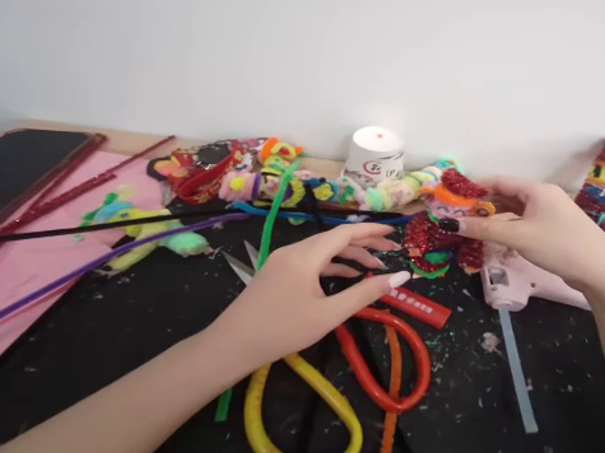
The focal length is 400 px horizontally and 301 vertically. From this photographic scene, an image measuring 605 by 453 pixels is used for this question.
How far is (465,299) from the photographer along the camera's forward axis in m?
0.34

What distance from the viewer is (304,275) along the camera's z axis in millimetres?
282

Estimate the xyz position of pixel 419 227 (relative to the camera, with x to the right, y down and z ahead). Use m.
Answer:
(0.081, 0.004, 0.293)

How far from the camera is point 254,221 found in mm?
402

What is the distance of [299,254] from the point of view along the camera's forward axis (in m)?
0.29

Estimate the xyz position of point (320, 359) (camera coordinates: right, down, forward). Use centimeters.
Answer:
(1.7, 11.7, 32.8)

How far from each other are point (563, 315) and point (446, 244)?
0.14 metres

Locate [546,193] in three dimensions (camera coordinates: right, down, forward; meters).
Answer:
(0.156, -0.022, 0.237)

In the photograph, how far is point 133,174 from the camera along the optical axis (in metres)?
0.46

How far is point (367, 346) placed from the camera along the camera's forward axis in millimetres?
328

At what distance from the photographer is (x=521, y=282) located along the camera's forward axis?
315mm

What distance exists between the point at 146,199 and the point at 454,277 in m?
0.29

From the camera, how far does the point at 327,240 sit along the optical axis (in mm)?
291

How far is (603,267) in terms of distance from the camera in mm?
208
